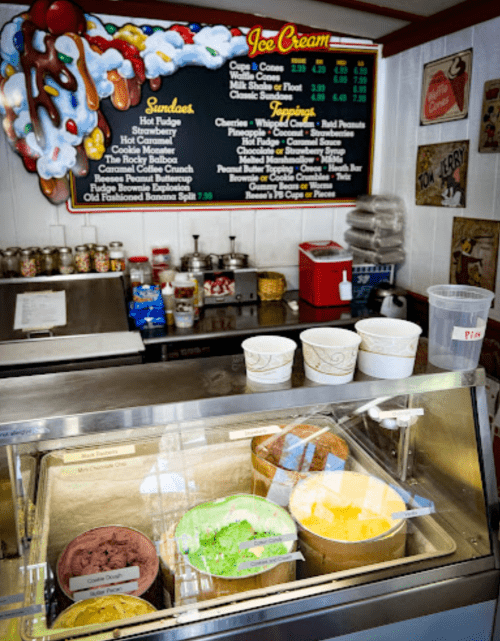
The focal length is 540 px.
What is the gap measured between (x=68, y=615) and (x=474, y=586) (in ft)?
3.18

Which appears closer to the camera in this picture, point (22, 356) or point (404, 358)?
point (404, 358)

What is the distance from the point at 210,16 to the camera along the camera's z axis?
130 inches

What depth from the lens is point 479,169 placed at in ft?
9.51

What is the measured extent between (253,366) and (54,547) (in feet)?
2.22

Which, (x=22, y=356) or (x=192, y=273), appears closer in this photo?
(x=22, y=356)

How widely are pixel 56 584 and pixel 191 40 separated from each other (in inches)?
122

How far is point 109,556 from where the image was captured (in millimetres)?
1337

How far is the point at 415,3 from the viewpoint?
9.75 ft

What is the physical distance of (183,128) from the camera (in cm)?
344

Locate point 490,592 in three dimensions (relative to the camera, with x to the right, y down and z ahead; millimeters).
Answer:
(607, 686, 1372)

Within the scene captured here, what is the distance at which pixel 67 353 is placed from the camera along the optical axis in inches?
103

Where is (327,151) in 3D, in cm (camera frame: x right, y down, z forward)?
(53, -116, 375)

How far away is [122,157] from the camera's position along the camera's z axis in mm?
3373

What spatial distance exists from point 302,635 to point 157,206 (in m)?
2.78

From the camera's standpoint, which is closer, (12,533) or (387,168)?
(12,533)

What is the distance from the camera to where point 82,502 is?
4.83ft

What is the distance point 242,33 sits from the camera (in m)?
3.38

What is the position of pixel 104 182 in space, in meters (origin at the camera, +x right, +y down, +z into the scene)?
(-0.90, -0.86, 3.38)

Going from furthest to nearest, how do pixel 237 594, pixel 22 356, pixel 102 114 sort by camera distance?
1. pixel 102 114
2. pixel 22 356
3. pixel 237 594

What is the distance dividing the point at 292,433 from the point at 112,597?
61 cm

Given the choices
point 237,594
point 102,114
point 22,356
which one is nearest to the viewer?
point 237,594

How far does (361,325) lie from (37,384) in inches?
31.9
